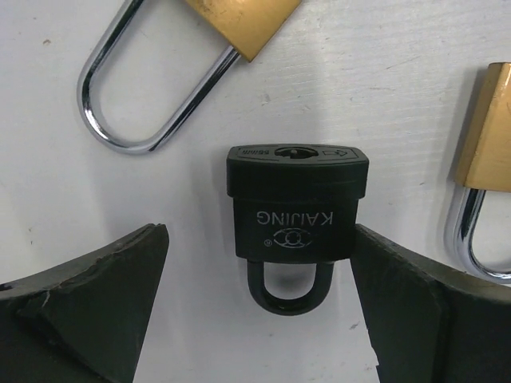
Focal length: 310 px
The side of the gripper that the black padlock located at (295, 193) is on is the right.
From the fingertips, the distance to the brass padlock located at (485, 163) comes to 101 millimetres.
